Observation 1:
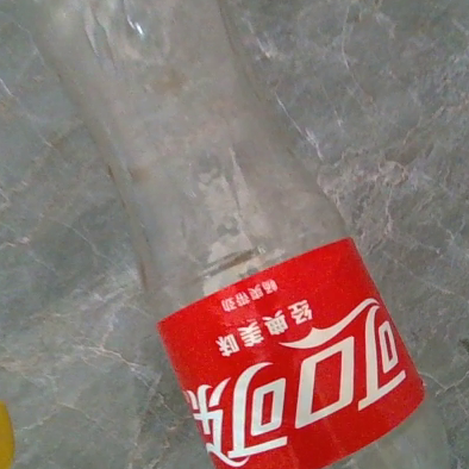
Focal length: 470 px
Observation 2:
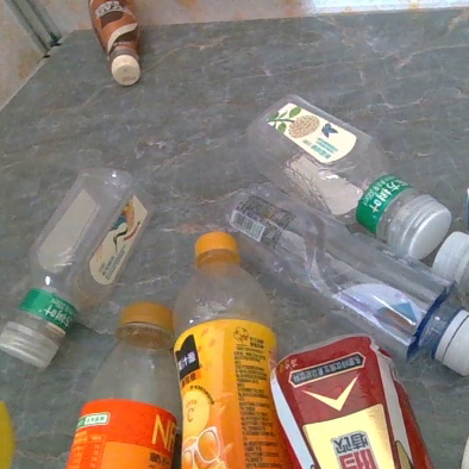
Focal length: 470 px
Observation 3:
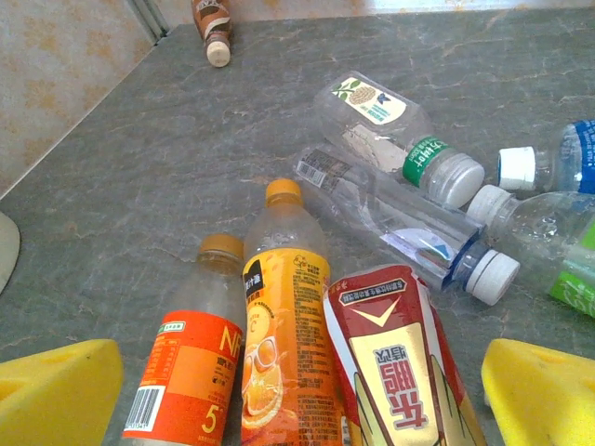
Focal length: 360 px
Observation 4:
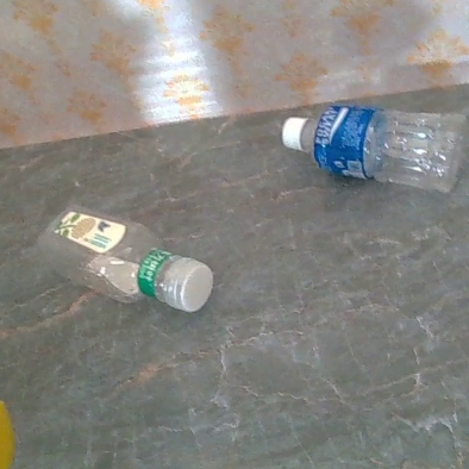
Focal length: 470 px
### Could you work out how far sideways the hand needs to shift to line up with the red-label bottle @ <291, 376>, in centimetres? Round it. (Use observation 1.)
1 cm to the right.

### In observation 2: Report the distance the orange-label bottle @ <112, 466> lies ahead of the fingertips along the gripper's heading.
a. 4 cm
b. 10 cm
b

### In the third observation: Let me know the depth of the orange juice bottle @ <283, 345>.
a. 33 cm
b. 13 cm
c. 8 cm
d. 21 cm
d

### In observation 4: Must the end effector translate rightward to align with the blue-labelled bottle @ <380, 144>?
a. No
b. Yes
b

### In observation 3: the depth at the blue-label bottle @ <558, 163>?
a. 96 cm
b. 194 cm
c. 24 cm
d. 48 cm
c

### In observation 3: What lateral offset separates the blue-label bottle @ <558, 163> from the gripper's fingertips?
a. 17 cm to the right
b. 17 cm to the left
a

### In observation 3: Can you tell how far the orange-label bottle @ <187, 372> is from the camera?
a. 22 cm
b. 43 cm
a

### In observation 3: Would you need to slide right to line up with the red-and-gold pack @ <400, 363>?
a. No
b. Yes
b

